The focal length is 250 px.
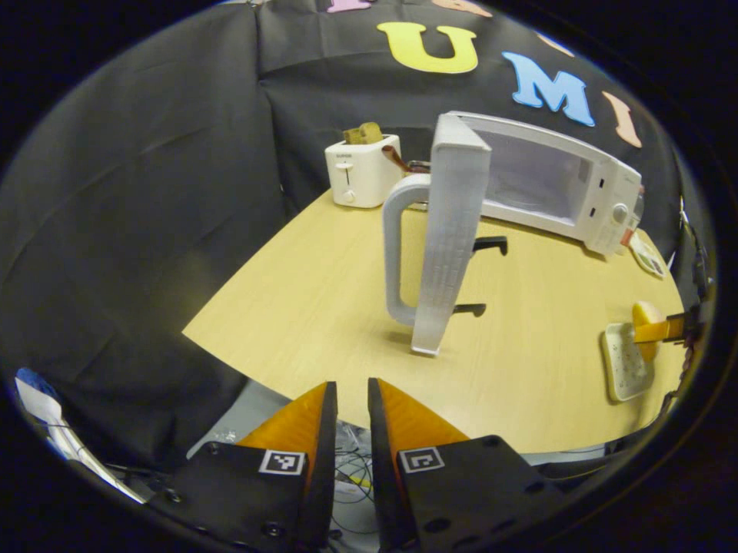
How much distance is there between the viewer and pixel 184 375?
0.64 meters

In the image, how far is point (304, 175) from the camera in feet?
2.96

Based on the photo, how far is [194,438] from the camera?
68.2 cm

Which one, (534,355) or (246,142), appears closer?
(534,355)

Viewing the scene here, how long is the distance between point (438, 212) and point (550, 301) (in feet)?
1.11

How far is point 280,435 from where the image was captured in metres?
0.08

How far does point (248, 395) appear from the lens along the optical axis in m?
0.99

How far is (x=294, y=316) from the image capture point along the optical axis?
346mm

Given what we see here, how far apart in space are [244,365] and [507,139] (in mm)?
614

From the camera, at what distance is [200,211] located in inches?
22.78

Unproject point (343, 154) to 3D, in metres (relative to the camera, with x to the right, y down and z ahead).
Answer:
(-0.050, -0.301, 0.471)

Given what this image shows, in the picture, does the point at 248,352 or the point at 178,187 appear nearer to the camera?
the point at 248,352

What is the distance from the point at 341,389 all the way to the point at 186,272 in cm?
64.0

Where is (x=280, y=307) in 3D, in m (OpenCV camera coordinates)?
(-0.135, 0.055, 0.358)

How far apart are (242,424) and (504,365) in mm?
1199

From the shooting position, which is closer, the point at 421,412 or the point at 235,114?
the point at 421,412

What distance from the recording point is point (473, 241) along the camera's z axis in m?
0.15
